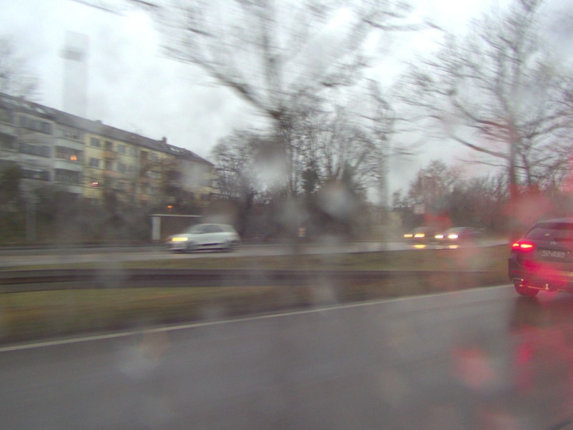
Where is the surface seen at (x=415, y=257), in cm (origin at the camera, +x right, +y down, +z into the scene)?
(574, 182, 1884)

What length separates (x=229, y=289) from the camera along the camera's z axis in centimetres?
750

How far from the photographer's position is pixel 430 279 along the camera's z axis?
9.55 m

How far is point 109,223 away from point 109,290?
28.2m

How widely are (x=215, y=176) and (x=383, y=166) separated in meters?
24.8

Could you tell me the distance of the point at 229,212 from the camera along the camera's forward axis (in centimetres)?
3945

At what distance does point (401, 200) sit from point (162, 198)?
139 feet

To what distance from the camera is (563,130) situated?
883 inches

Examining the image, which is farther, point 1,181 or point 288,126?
point 1,181

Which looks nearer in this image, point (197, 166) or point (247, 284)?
point (247, 284)

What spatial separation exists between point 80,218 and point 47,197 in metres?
3.12

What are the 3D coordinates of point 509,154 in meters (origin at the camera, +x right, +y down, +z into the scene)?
(9.66, -2.52, 18.73)

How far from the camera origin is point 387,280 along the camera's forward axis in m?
9.26

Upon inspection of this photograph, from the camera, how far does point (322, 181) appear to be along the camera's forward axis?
144 feet

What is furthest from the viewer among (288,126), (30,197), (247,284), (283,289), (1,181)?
(1,181)

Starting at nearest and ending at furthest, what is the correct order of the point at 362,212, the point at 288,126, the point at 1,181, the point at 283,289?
the point at 283,289
the point at 288,126
the point at 1,181
the point at 362,212

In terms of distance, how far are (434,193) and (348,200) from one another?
44.1 ft

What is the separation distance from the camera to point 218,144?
3864cm

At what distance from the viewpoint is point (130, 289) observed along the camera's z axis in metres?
8.11

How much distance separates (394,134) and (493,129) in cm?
421

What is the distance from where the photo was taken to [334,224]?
46029 millimetres

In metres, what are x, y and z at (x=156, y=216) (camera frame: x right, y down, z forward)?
(-11.01, 0.13, 33.51)

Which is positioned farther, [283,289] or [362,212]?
[362,212]
